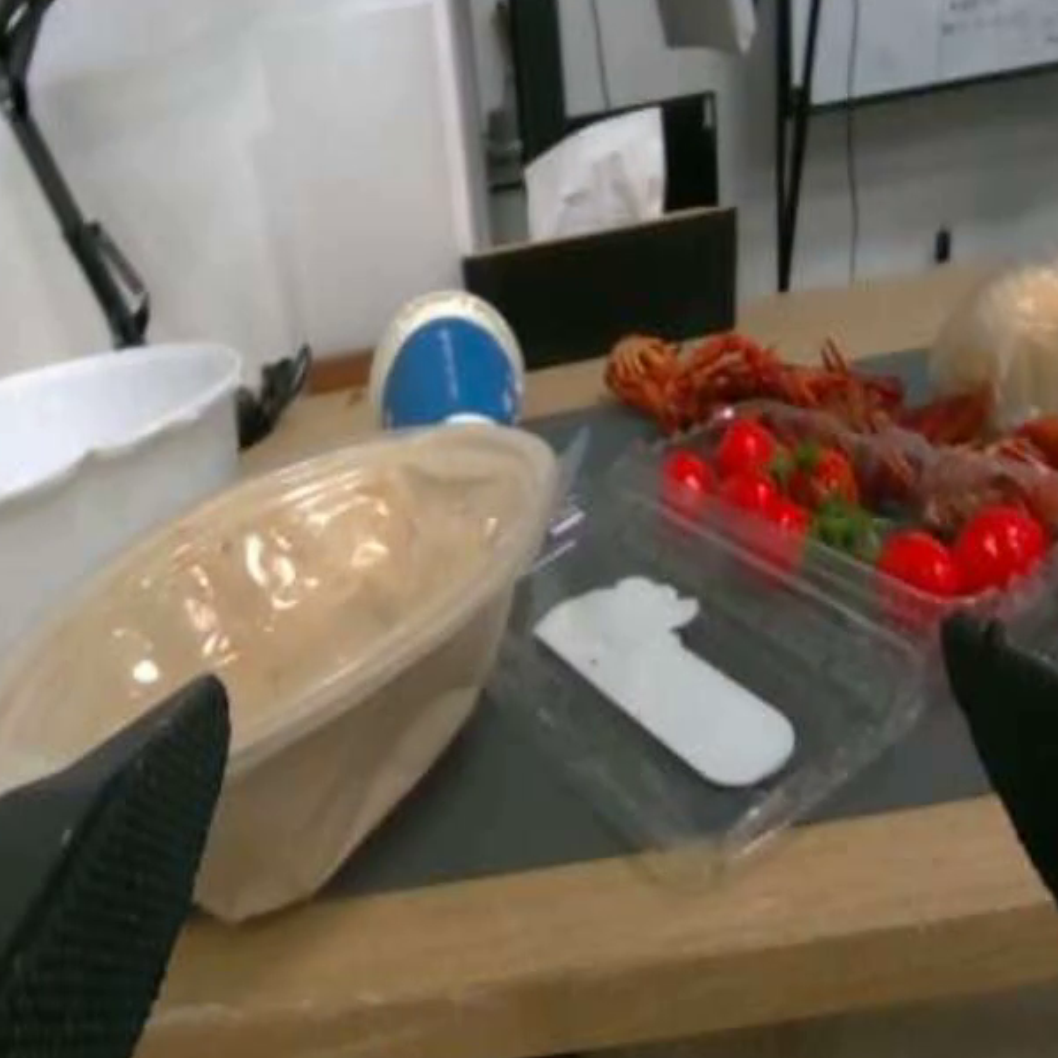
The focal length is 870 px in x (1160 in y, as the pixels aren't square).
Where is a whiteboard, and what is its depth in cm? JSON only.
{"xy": [947, 16], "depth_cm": 236.9}
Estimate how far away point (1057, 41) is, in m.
2.405
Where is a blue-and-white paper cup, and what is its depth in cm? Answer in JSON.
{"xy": [446, 361], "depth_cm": 44.5}
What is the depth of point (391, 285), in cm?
77.9
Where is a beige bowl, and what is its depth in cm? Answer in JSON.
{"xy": [340, 586], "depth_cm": 33.7}
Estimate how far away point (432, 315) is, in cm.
47.7
